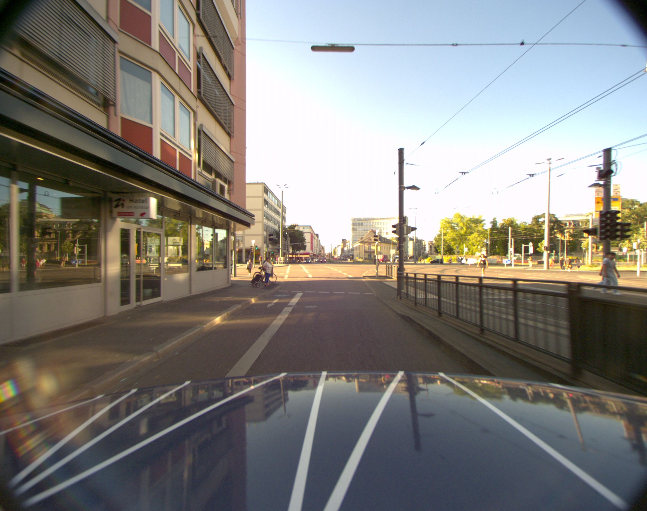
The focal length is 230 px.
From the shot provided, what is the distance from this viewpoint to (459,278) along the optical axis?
1807 cm

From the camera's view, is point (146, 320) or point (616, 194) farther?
point (616, 194)

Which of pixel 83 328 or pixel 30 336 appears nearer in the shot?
pixel 30 336

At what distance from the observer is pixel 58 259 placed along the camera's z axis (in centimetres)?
492

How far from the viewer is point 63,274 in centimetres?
499

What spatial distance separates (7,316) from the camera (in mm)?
3746

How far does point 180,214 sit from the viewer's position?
7.35 m

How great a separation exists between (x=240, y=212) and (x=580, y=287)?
20.3 metres

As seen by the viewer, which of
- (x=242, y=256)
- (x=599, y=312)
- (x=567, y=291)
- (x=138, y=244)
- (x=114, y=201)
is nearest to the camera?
(x=114, y=201)

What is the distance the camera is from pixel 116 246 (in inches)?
224

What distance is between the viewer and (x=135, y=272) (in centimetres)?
592

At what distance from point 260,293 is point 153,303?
434 centimetres

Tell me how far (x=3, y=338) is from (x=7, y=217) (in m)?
1.98

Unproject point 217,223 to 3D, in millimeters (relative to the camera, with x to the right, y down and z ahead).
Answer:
(-4534, -1455, 9629)

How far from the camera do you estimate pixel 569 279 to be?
19.8 metres

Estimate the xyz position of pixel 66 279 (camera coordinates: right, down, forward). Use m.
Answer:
(-5.69, 0.46, 5.00)

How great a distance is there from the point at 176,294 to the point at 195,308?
1.43 metres

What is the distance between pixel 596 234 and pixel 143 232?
18562 mm

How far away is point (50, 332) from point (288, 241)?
56047 mm

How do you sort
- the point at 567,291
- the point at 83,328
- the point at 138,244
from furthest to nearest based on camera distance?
the point at 567,291 > the point at 138,244 > the point at 83,328

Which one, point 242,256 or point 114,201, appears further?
point 242,256

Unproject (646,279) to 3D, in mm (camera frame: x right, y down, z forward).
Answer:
(25966, 1701, 18337)

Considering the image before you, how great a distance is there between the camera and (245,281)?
1613 cm
